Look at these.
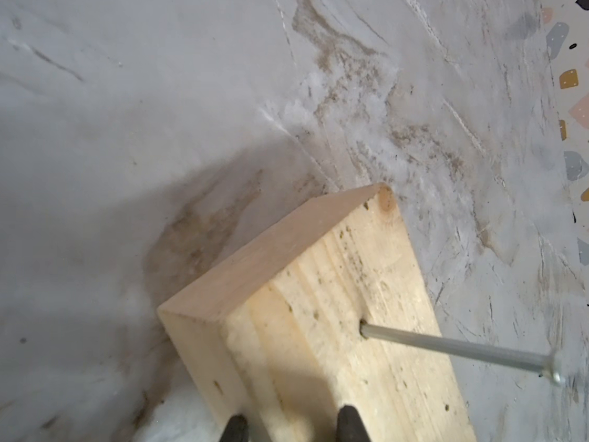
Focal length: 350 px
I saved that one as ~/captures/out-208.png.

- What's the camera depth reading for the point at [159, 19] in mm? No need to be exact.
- 113 mm
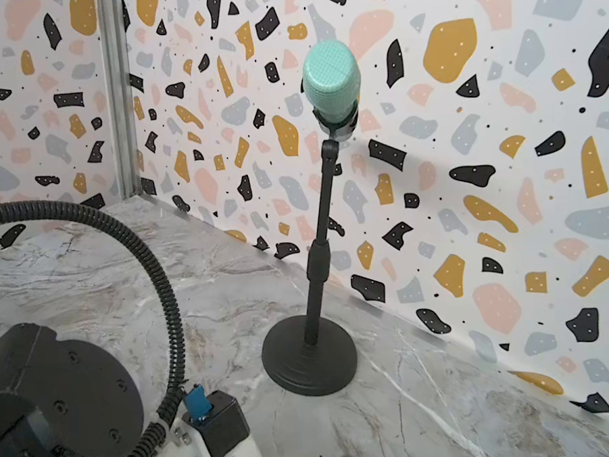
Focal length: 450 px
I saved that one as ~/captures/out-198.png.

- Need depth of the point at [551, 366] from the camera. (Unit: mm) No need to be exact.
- 566 mm
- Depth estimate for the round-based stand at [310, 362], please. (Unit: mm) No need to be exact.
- 525 mm
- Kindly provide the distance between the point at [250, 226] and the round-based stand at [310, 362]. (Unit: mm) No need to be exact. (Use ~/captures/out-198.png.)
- 312 mm
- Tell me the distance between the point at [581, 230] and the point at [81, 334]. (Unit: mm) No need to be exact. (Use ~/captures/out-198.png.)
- 588 mm
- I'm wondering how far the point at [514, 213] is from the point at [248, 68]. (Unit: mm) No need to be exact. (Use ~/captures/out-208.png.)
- 275 mm
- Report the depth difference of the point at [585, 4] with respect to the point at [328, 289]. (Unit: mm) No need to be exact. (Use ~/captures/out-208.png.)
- 362 mm
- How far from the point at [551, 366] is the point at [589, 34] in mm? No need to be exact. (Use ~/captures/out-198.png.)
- 351 mm
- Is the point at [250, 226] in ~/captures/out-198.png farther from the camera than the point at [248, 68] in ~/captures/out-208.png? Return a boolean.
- true
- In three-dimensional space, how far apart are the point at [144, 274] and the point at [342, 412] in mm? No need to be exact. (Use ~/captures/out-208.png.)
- 66 mm
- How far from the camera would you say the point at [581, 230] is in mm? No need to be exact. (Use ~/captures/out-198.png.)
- 500 mm
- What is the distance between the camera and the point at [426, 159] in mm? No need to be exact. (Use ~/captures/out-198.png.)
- 570 mm
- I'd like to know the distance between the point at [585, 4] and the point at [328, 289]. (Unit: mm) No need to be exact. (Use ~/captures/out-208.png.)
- 565 mm
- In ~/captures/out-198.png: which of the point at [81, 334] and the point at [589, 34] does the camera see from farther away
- the point at [81, 334]
